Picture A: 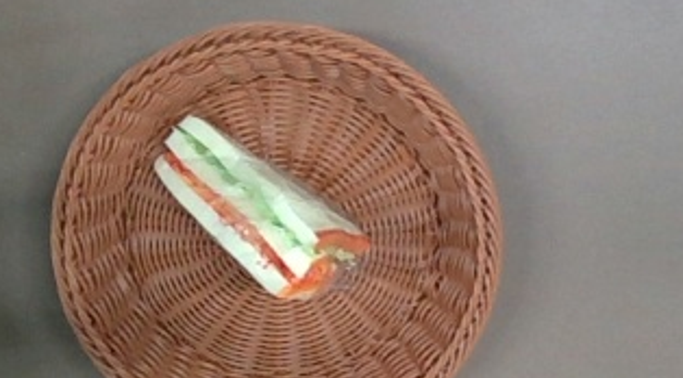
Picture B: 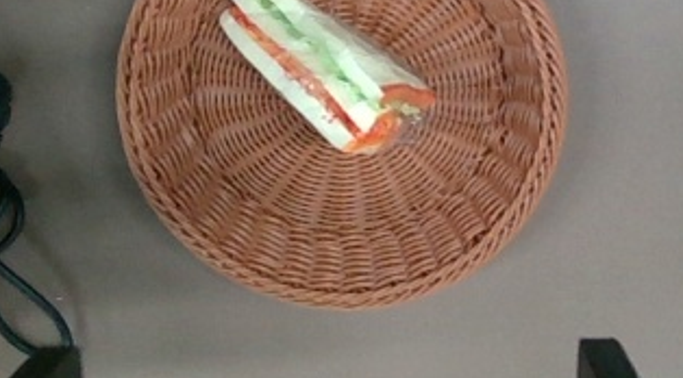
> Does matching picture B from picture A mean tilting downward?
Yes.
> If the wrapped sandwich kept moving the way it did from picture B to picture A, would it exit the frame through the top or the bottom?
The bottom.
